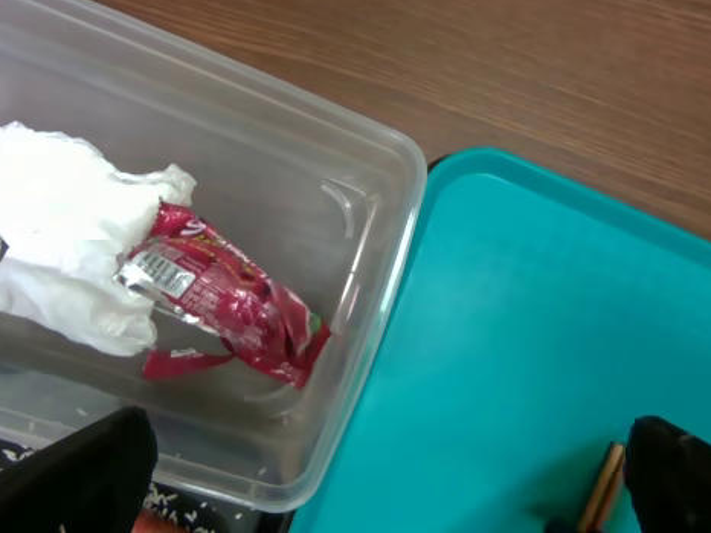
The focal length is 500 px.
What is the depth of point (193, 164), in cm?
31.6
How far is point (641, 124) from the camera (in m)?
0.373
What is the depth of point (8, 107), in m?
0.300
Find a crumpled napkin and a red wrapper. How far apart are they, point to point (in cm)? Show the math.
Crumpled napkin: at (55, 226), depth ≈ 26.0 cm
Red wrapper: at (221, 295), depth ≈ 25.7 cm
Offset across the image ≈ 9.7 cm
Depth offset = 26.0 - 25.7 = 0.3 cm
Straight-line distance = √(offset across the image² + depth offset²) = √(9.7² + 0.3²) = 9.7 cm
